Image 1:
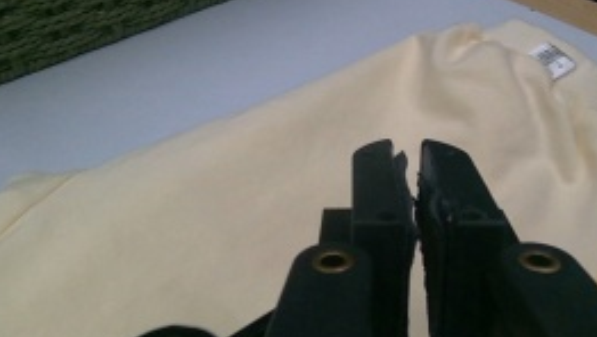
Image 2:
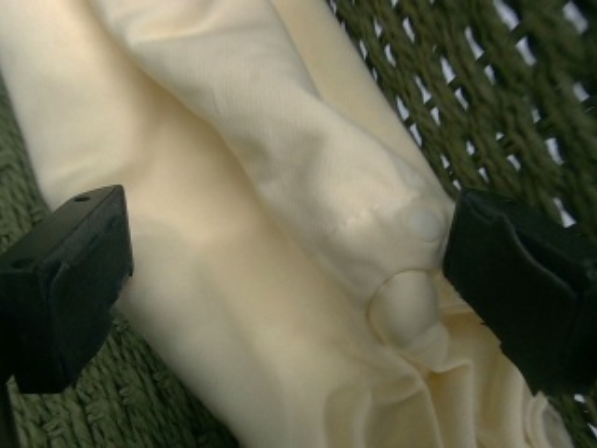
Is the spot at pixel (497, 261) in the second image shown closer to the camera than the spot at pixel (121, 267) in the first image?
Yes.
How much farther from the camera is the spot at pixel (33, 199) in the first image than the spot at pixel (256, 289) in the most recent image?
5.4 centimetres.
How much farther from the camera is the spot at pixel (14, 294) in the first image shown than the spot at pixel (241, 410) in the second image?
3.9 centimetres.
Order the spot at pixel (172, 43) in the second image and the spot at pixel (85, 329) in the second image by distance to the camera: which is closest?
The spot at pixel (85, 329) in the second image.
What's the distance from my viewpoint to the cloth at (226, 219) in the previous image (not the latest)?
17.7 centimetres.
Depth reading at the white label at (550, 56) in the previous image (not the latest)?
21.3 centimetres.
